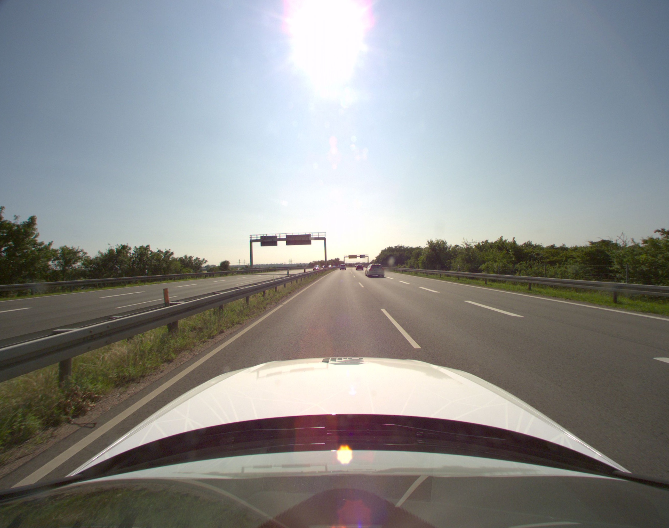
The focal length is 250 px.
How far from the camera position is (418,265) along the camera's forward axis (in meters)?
40.6

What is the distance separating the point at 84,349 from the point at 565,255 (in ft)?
75.3

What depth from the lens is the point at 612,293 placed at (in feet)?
34.9

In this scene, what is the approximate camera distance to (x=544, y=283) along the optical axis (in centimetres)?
1193

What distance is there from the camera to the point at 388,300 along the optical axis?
10422 mm

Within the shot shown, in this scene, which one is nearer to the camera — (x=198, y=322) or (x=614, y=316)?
(x=198, y=322)

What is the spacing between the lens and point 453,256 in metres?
30.4

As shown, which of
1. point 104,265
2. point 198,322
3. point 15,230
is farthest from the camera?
point 104,265

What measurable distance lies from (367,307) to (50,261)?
25433mm

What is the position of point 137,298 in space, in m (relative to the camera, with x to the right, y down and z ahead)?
(-10.95, 1.91, 13.58)

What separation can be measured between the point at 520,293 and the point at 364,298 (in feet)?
27.6

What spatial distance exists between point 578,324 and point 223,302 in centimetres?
878

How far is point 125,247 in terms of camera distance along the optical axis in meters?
25.8

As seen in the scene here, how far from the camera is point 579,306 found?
882 cm

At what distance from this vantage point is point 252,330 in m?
5.90

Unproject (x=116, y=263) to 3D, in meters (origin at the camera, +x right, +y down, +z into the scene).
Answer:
(-22.07, 0.05, 24.81)

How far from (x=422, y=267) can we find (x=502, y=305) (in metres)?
28.3

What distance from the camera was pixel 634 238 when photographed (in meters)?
10.6

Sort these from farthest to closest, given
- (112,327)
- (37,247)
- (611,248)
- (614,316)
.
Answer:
1. (37,247)
2. (611,248)
3. (614,316)
4. (112,327)

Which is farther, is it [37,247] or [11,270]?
[37,247]

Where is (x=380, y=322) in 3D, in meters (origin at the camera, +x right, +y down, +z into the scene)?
(1.08, 1.55, 6.56)

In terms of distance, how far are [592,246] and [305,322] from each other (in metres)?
16.2

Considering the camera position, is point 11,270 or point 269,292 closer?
point 269,292
